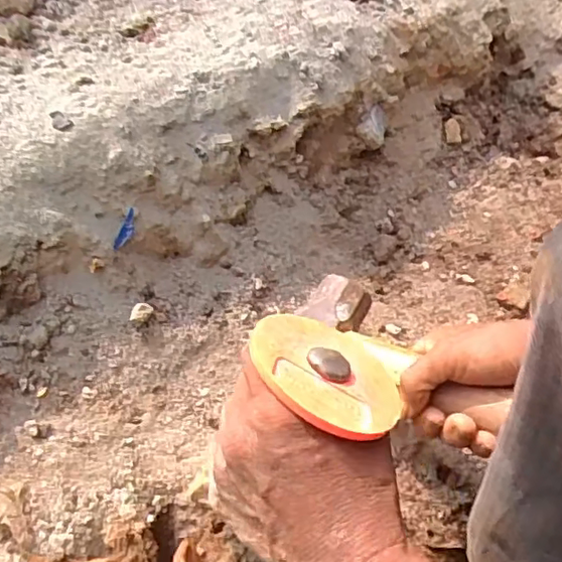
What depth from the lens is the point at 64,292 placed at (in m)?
0.48

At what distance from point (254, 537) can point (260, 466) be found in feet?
0.13

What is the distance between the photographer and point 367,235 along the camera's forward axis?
26.74 inches

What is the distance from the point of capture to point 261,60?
597mm

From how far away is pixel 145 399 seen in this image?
19.09 inches

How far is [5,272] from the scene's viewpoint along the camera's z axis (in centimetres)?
44.6

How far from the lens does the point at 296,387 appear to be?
26.7 centimetres

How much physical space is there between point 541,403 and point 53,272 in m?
0.37

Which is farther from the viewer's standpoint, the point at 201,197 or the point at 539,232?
the point at 539,232

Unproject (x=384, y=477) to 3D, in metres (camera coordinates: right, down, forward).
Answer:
(0.045, 0.086, 0.271)

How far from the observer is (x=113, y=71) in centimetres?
55.5

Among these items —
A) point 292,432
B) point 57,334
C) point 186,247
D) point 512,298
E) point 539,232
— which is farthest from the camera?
point 539,232

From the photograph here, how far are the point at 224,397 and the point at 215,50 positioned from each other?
0.33 m

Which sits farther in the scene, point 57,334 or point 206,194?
point 206,194

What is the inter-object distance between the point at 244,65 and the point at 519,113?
0.46 metres

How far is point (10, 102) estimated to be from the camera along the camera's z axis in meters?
0.51

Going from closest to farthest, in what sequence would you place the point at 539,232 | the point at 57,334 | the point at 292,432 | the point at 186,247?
the point at 292,432
the point at 57,334
the point at 186,247
the point at 539,232

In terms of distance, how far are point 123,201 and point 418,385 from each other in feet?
0.91

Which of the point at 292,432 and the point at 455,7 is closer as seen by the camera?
the point at 292,432

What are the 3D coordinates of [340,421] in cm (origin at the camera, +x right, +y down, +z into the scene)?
(2.6, 6.0, 26.4)

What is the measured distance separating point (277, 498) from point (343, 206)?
0.45 metres

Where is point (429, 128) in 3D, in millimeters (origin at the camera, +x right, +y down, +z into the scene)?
(183, -189, 762)

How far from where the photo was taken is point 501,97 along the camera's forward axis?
85.9 centimetres
